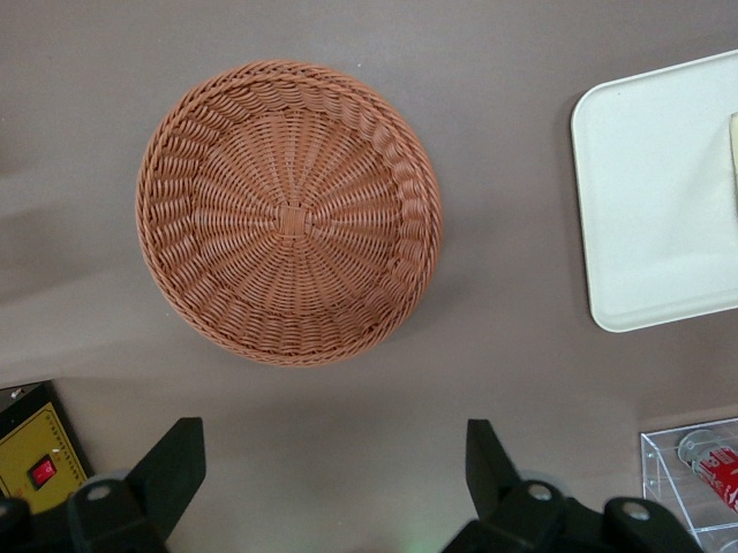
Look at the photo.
What's the distance to the basket at pixel (290,212) from the camera position? I need it in m.
0.457
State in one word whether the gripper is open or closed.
Open
Find the distance between the tray at pixel (652,207) and the basket at pixel (290,212). I need it in m.
0.379
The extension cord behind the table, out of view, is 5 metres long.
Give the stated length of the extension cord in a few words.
5 metres
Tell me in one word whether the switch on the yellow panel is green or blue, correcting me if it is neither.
Red
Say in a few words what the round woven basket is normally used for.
Holding bread or fruit
